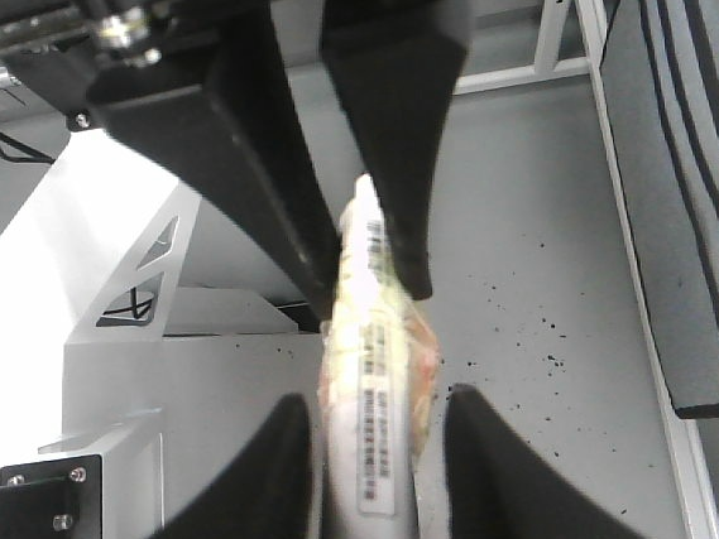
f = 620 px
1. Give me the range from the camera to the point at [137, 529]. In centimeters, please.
51.6 cm.
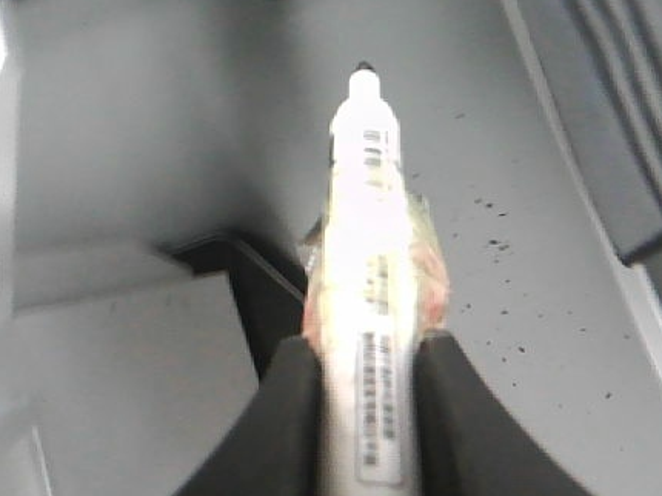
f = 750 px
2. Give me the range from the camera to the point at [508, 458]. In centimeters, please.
8.1 cm.
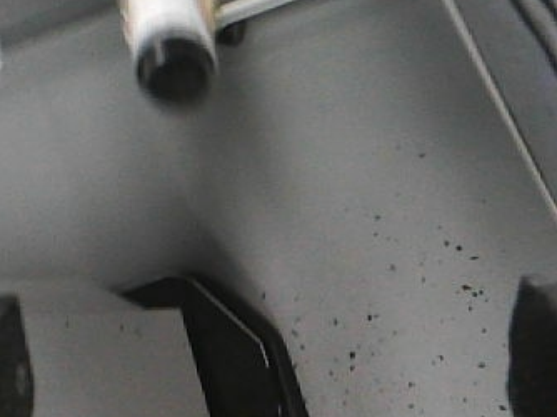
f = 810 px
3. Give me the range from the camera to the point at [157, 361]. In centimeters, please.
90.1 cm.
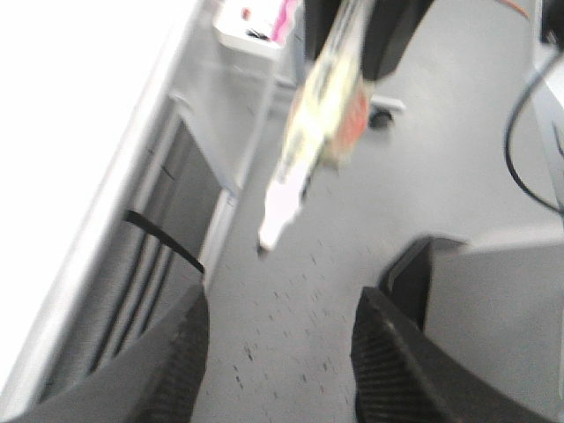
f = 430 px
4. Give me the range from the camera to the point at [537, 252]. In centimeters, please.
61.8 cm.
